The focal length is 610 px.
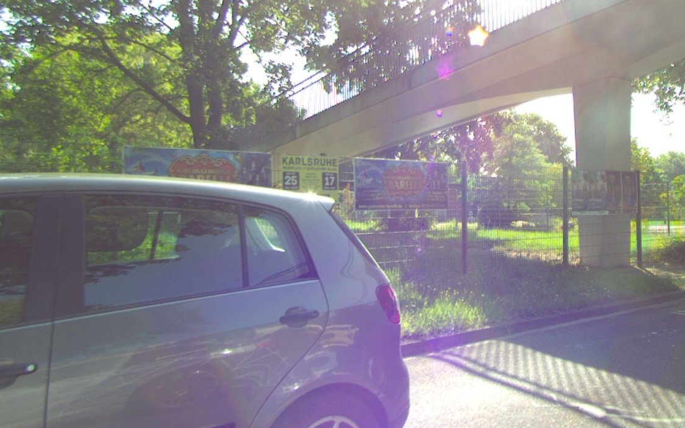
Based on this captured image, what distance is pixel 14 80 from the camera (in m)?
17.5

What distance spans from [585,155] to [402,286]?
609cm

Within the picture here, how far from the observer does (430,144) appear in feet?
81.4

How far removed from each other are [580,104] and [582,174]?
7.68 feet

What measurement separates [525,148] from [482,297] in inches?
1472

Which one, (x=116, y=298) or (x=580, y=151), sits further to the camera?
(x=580, y=151)

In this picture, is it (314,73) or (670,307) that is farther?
(314,73)

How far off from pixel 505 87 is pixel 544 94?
1.01m

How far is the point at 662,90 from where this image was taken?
1975 cm

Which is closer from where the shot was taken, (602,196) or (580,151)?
(602,196)

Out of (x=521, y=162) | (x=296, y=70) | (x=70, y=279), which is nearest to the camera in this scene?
(x=70, y=279)

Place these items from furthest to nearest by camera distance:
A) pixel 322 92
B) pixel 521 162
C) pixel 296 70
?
pixel 521 162 → pixel 322 92 → pixel 296 70

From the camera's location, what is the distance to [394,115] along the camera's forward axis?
56.4ft

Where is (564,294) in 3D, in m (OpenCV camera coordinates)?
(2.98, 1.04, 7.85)

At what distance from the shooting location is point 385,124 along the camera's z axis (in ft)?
59.2

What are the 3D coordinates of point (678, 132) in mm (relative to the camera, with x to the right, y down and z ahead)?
(11603, -2709, 19713)

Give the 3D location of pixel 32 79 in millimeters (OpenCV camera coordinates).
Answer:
(-8160, -3466, 17445)

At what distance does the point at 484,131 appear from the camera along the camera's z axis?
70.9 ft

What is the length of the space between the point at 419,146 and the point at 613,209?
549 inches

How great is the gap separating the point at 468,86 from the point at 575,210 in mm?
5058

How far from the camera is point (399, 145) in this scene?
23.4 meters

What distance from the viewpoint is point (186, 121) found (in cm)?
1677

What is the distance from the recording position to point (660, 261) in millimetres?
12341
